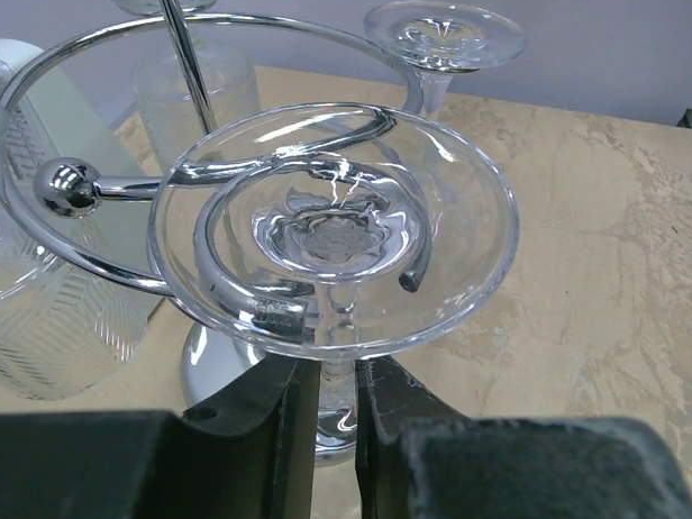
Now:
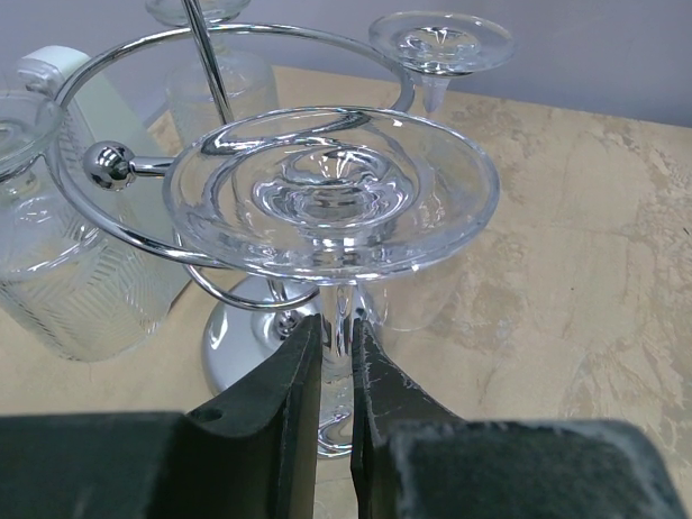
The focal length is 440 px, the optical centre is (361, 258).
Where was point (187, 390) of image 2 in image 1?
hidden
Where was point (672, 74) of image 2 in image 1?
[653, 72]
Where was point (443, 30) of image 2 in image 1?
[445, 22]
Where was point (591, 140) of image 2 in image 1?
[576, 139]
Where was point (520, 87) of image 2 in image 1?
[503, 85]
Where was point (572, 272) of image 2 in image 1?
[565, 274]
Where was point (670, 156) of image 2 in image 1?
[653, 154]
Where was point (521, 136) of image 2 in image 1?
[506, 135]
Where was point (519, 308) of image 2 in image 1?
[515, 314]
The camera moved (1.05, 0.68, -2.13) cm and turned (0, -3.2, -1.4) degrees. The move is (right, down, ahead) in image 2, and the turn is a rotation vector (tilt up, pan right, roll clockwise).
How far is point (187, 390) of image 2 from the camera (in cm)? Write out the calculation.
In image 1: hidden, so can't triangulate
Depth ≈ 34.2 cm
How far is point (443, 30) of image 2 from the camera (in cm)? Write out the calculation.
In image 1: (445, 22)
Lens distortion: small
With the camera's turn undone = (445, 22) rotated by (0, 3.2, 1.4) degrees = (477, 21)
Disparity in x = 477 - 443 = 34 px
Pixels from centre = 477 - 361 = 116 px
Depth = (focal length · move right - pixels from centre · move ahead) / disparity = (440 · 1.05 - 116 · (-2.13)) / 34 = (462 - (-247.08)) / 34 = 709.08 / 34 = 20.9 cm
